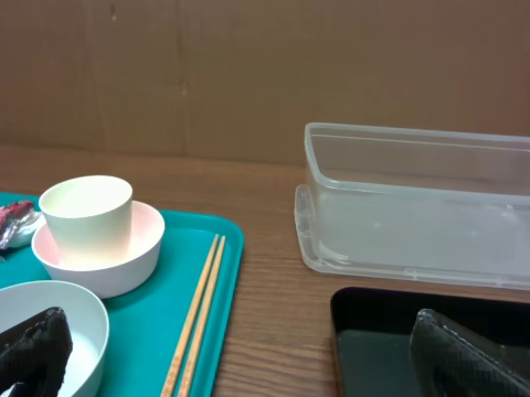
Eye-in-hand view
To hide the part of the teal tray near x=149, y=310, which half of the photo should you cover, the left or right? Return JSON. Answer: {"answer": "left"}
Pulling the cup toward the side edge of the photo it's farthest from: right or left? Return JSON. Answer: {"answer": "right"}
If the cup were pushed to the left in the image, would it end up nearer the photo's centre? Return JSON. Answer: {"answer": "no"}
